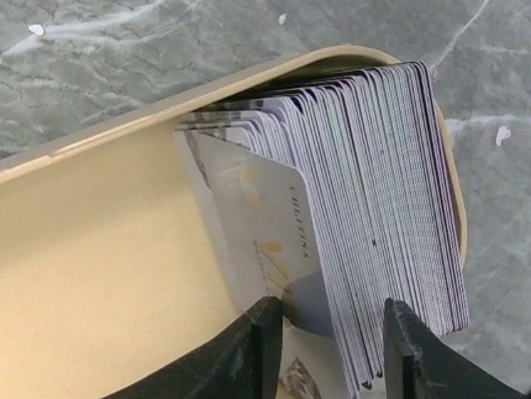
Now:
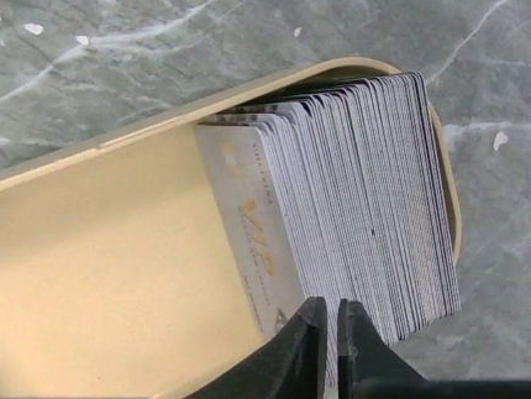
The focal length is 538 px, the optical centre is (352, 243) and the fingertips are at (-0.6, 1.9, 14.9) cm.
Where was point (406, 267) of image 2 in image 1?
[410, 276]
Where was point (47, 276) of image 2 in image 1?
[4, 299]
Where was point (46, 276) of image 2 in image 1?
[3, 299]
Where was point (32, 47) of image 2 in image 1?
out of view
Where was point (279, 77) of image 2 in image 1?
[264, 68]
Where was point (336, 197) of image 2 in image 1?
[332, 200]
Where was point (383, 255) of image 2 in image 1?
[385, 263]
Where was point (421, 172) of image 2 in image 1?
[425, 171]
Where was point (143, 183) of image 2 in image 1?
[113, 191]
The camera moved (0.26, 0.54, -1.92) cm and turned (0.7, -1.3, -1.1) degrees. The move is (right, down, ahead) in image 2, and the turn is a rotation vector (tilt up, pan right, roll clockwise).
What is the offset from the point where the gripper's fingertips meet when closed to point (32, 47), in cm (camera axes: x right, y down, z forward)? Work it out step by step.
Match in image 1: out of view, so can't triangulate
Depth by eye ≈ 16.3 cm
Right of the camera = (x - centre x) · depth / focal length = (32 - 352) · 16.3 / 538 = -9.7 cm
Down from the camera = (y - centre y) · depth / focal length = (47 - 243) · 16.3 / 538 = -5.9 cm
Offset = (right, down, depth) - fingertips = (-9.7, -5.9, 16.3) - (-0.6, 1.9, 14.9) = (-9.1, -7.8, 1.4) cm
Is that point where the fingertips would close? no
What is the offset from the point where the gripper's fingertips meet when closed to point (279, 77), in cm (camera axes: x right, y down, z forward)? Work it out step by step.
Match in image 1: (264, 68)
Lens distortion: small
With the camera's turn undone = (264, 68) rotated by (-0.7, 1.3, 1.1) degrees = (280, 74)
Parallax in y = 74 - 77 = -3 px, too small to triangulate
Depth by eye ≈ 17.0 cm
Right of the camera = (x - centre x) · depth / focal length = (279 - 352) · 17.0 / 538 = -2.3 cm
Down from the camera = (y - centre y) · depth / focal length = (77 - 243) · 17.0 / 538 = -5.2 cm
Offset = (right, down, depth) - fingertips = (-2.3, -5.2, 17.0) - (-0.6, 1.9, 14.9) = (-1.7, -7.1, 2.1) cm
Is that point where the fingertips would close? no
